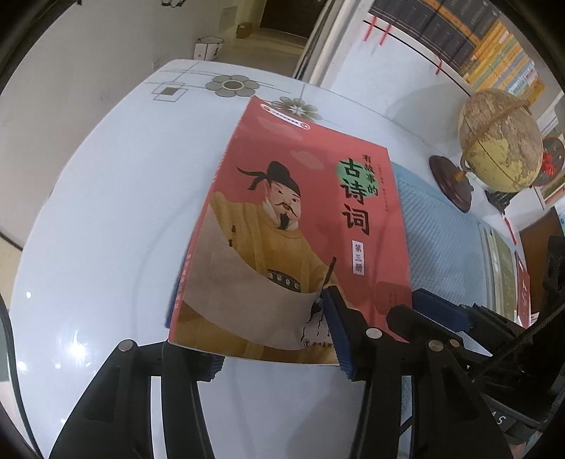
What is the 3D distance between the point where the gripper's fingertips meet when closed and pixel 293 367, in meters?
0.072

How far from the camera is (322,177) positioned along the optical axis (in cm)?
16.8

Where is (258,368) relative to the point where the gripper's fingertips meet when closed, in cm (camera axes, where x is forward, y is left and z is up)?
(1.2, 1.6, -6.6)

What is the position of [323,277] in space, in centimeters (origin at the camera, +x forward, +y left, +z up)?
(12.9, -2.7, -2.6)

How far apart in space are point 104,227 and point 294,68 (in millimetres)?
2525

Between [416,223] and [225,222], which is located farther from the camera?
[416,223]

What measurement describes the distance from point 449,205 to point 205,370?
0.400m

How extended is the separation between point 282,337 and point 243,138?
0.133 meters

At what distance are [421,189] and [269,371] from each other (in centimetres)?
31.2

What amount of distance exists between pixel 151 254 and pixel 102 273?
52mm

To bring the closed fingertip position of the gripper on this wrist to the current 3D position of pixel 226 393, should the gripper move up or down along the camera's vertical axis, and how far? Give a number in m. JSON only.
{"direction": "down", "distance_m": 0.083}

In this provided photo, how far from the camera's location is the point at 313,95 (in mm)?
319

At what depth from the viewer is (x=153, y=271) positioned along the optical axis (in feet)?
0.502

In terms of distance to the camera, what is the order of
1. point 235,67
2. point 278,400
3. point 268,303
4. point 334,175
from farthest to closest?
1. point 235,67
2. point 334,175
3. point 278,400
4. point 268,303

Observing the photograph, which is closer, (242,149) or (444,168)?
(242,149)

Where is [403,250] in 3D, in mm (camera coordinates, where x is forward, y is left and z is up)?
(160, -102, -12)

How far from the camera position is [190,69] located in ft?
0.935

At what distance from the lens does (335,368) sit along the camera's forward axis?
15.4 cm

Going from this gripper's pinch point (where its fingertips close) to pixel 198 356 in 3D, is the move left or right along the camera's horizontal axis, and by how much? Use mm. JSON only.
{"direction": "left", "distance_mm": 32}

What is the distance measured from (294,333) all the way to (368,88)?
421 mm

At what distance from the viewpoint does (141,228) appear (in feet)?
0.537

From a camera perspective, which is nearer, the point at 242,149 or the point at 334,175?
the point at 242,149

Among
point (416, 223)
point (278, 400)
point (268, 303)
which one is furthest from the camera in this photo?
point (416, 223)

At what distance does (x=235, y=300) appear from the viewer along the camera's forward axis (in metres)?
0.093

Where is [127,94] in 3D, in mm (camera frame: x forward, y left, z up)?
(229, 247, 228)

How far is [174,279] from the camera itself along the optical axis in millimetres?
155

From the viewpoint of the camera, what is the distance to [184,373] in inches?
2.19
